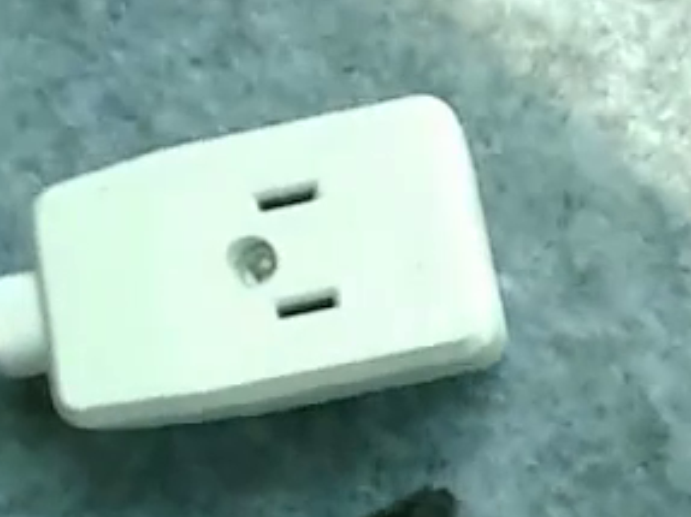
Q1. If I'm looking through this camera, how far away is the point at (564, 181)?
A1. 13 centimeters

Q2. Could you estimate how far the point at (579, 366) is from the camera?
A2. 13 centimeters

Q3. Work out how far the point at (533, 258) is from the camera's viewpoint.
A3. 13 centimeters

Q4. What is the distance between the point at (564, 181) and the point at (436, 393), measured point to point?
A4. 3 centimeters

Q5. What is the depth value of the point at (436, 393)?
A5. 13 centimeters

